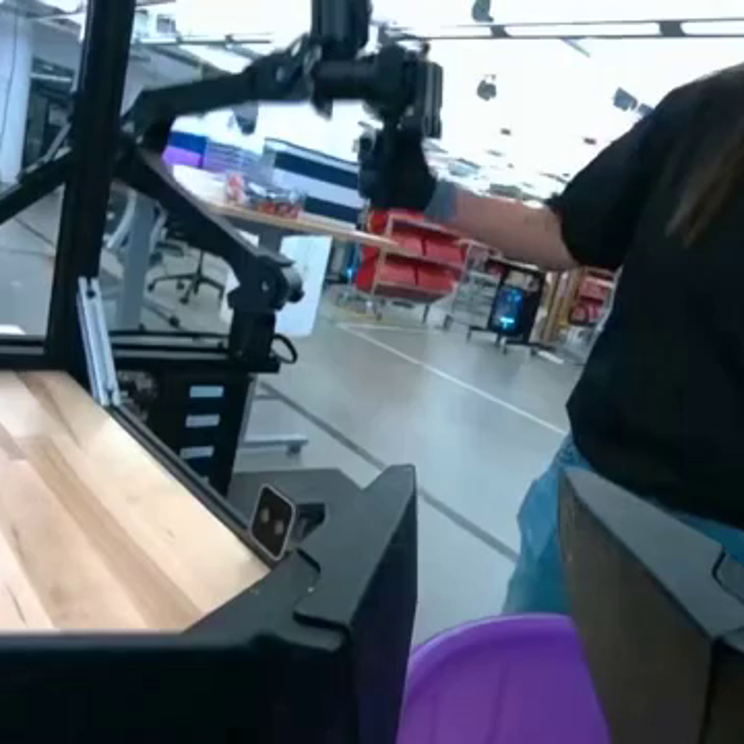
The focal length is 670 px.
In this image, the purple cup near (497,672) sits on the gripper's right.
From where the picture was taken, the purple cup near (497,672) is about two hundred twenty-two millimetres away.
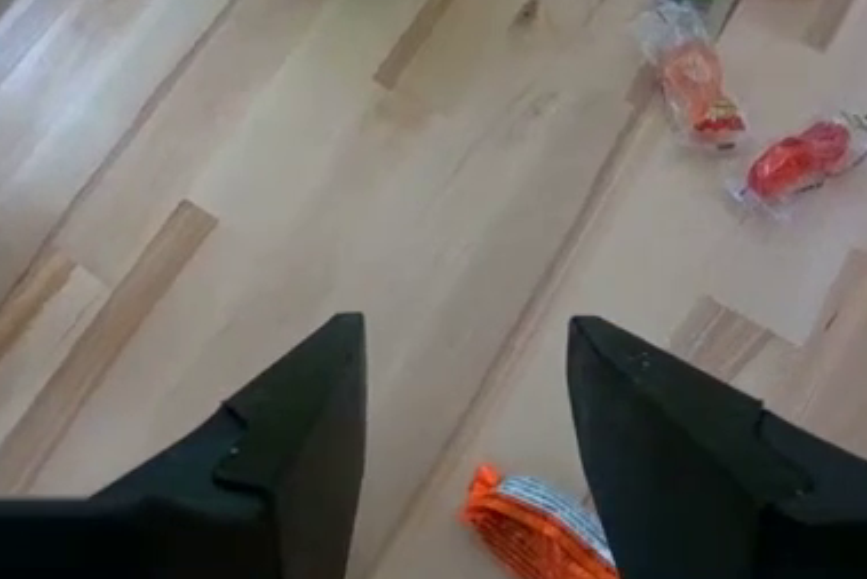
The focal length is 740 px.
In this image, the orange candy near (545,532) sits on the gripper's right.
From where the picture was taken, the orange candy near (545,532) is about two hundred sixty-two millimetres away.
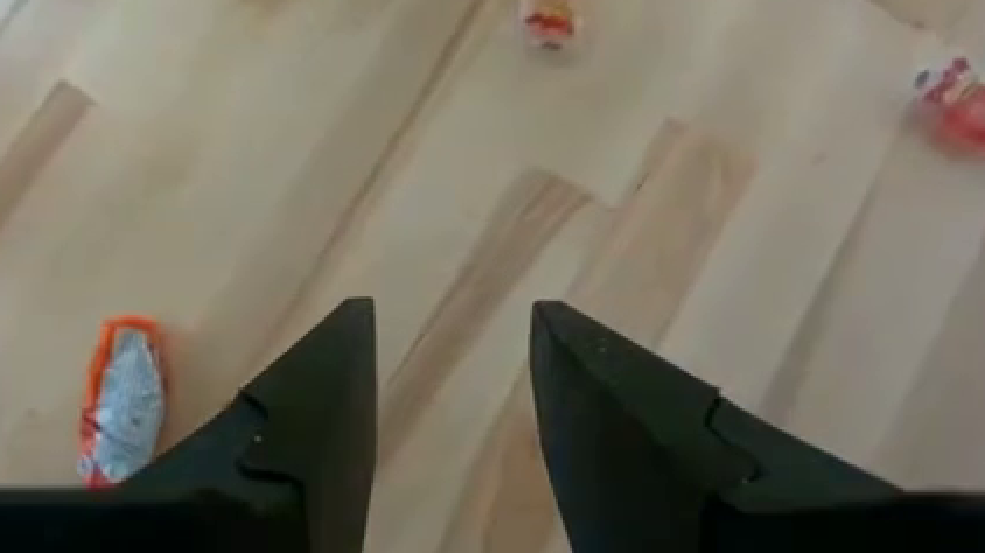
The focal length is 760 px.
In this image, the orange-and-silver sweet sits on the gripper's left.
From where the picture was taken, the orange-and-silver sweet is about three hundred eleven millimetres away.
